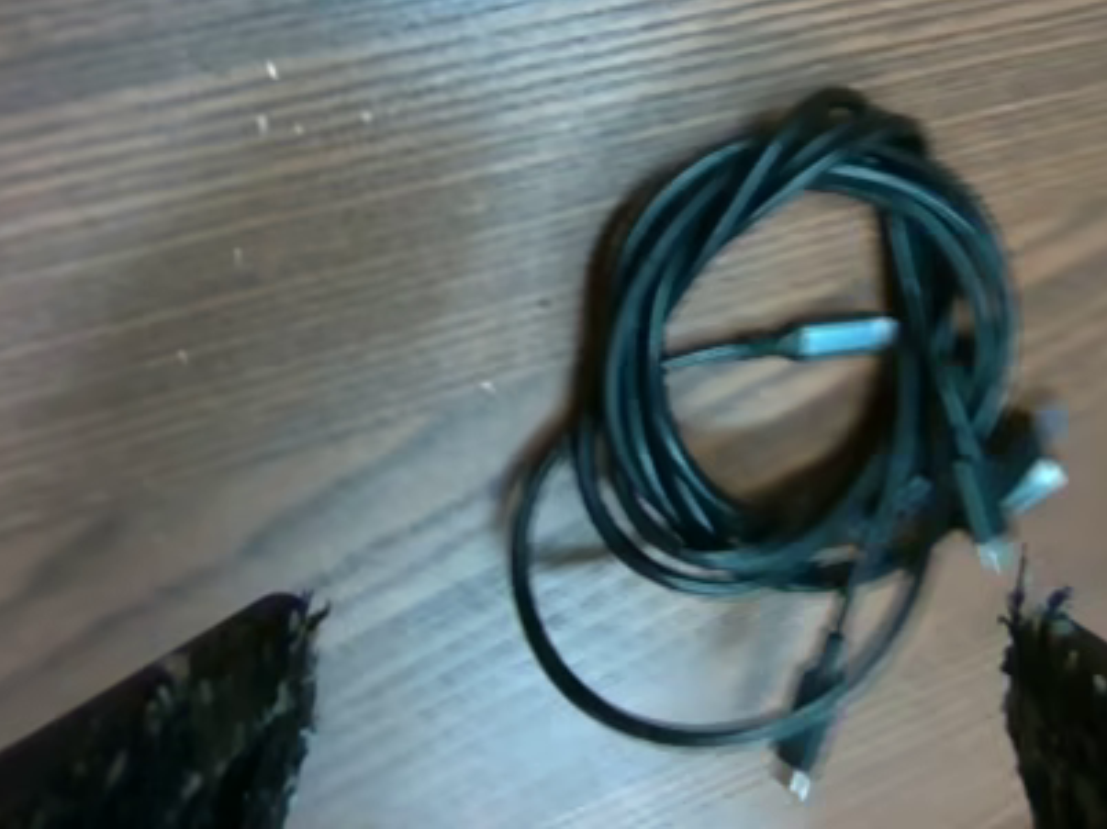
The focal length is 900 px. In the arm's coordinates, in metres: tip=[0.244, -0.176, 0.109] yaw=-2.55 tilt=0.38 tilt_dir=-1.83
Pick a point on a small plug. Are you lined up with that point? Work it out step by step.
Small plug: pixel (797, 747)
Where the gripper would land: (520, 371)
Error right in the image ≈ 0.076 m
Error up in the image ≈ -0.118 m
Image right, in the arm's axes = (cos(yaw), sin(yaw)) = (cos(-2.55), sin(-2.55)) = (-0.830, -0.558)
Image up, in the arm's axes = (-sin(yaw), cos(yaw)) = (0.558, -0.830)
Move = error right × image right + error up × image up = 0.076 × (-0.830, -0.558) + (-0.118) × (0.558, -0.830) = (-0.129, 0.056) m
Goal = tip + move = (0.244, -0.176) + (-0.129, 0.056) = (0.115, -0.120) m
Length of the move = √((-0.129)² + 0.056²) = 0.141 m
Lined up (within 0.02 m)? 0.141 ≥ 0.02, so no
